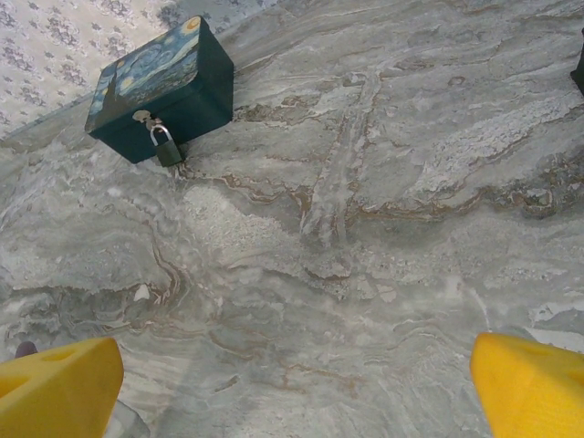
**If the gripper stays put, does the padlock need to shift left to align with it? Reply YES or NO.**
NO

**Looking at the picture, are the fingertips to the right or to the left of the blue box @ (160, 82)?**
right

**Looking at the photo, should the gripper move up or down to increase its distance from the blue box @ (160, 82)?**
down

